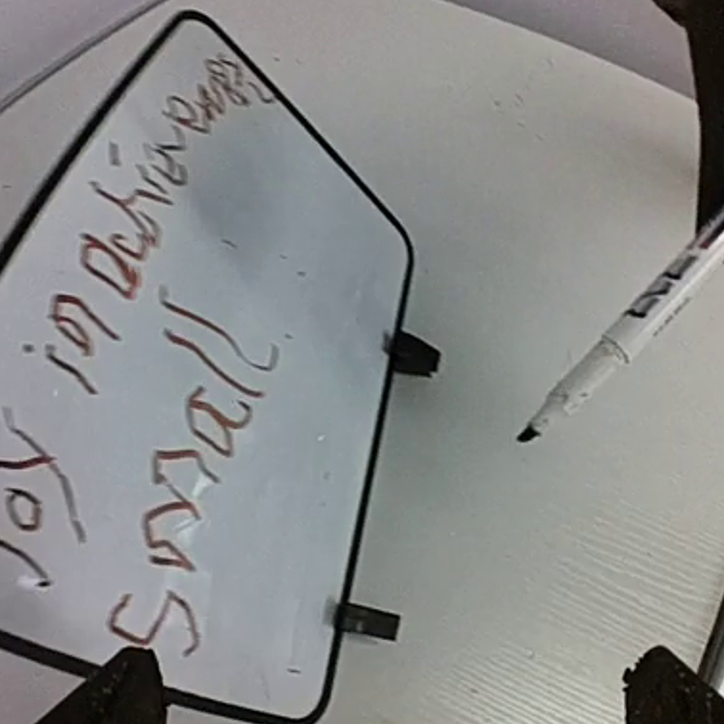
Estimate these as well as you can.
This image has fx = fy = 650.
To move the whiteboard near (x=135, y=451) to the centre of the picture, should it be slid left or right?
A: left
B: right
B
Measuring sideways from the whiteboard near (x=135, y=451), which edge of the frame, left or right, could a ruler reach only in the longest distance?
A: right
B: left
A
